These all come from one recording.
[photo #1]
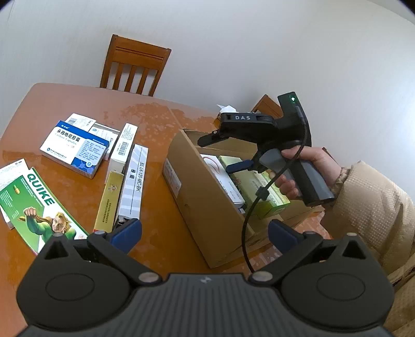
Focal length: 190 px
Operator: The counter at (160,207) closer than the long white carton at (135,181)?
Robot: Nope.
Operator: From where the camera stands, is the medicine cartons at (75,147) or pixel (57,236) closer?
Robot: Pixel (57,236).
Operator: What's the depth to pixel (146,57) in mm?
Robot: About 946 millimetres.
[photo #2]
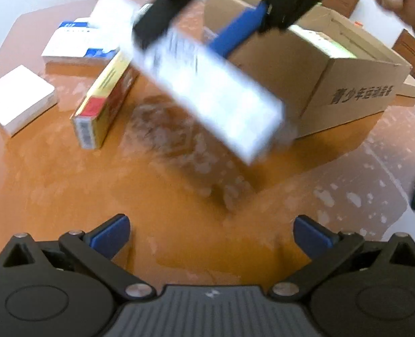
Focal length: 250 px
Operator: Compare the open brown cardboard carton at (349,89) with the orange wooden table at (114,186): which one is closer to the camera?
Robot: The orange wooden table.
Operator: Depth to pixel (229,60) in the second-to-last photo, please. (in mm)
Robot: About 1235 millimetres.
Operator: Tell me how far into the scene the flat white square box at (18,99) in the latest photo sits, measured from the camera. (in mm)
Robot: About 209 millimetres.
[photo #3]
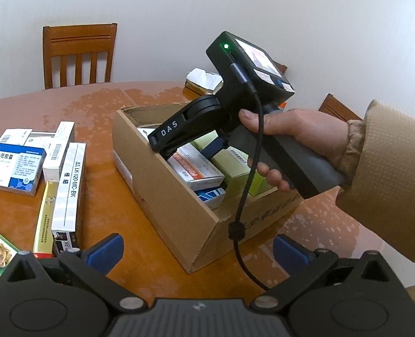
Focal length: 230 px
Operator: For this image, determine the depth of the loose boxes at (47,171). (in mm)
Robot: About 240 millimetres.
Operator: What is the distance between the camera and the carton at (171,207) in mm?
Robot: About 240 millimetres.
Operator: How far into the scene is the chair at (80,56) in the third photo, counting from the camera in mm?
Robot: About 911 millimetres.
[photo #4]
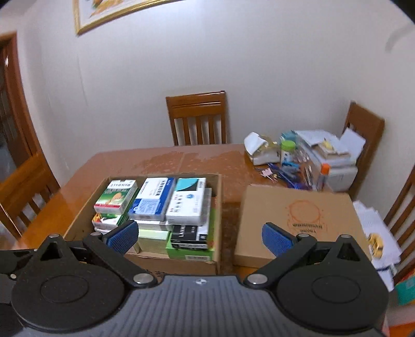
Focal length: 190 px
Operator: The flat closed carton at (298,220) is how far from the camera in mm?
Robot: About 371 millimetres.
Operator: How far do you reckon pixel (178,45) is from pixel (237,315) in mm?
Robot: About 1349 millimetres.
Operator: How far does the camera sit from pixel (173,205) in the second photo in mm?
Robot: About 197 millimetres.
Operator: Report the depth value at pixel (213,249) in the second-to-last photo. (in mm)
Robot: About 243 millimetres.
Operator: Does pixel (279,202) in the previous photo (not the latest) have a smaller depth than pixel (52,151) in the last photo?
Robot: Yep.
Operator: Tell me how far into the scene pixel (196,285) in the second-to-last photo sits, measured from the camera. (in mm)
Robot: About 249 millimetres.
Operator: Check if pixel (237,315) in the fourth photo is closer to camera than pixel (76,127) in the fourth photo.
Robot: Yep.
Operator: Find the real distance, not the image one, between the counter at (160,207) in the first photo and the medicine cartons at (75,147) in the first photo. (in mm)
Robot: About 185 millimetres.
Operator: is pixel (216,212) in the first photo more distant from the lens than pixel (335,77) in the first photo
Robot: Nope.
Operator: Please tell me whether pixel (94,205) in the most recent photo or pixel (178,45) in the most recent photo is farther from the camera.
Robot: Pixel (178,45) in the most recent photo.
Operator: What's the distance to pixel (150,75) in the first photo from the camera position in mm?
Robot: About 1076 millimetres.
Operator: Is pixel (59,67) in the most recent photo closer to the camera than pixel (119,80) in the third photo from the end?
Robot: Nope.
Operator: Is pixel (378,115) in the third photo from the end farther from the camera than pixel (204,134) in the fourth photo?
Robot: Nope.
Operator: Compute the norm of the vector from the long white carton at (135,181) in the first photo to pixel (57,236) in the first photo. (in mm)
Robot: About 177 millimetres.
